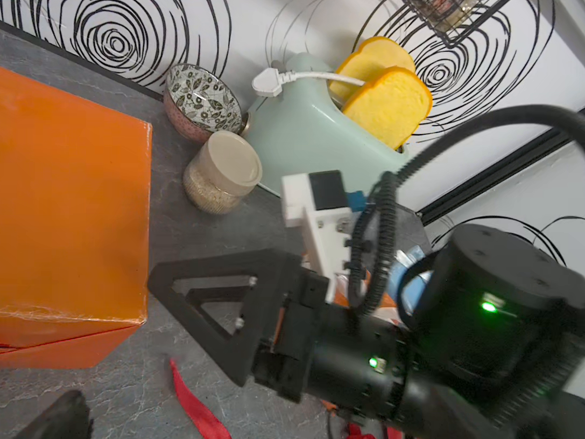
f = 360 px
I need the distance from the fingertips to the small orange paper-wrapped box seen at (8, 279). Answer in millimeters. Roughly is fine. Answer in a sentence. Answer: From the fingertips, the distance to the small orange paper-wrapped box comes to 181 mm.
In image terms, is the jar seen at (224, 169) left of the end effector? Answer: yes
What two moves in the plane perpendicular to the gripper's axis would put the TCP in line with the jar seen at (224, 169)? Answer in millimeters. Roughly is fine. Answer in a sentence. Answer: Aligning the claw with the jar seen at (224, 169) in the end effector's frame takes 35 mm left and 75 mm down.
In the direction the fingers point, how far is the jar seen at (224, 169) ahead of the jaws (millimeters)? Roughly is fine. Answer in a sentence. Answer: The forward distance from the fingertips along the approach axis to the jar seen at (224, 169) is 324 mm.
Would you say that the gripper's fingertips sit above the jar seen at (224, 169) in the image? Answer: No.
